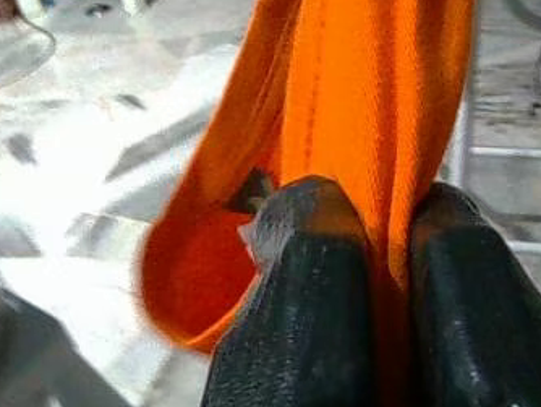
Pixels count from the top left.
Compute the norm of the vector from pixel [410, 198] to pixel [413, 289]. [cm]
I get 1.3 centimetres.
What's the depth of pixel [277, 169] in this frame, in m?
Estimated at 0.176 metres.
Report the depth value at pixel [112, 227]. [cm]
The camera is 122.6 centimetres from pixel [112, 227].
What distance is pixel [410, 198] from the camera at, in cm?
8.1 centimetres, roughly.
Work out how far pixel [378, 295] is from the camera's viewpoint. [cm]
It's roughly 7.5 centimetres from the lens.
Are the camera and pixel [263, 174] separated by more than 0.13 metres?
Yep
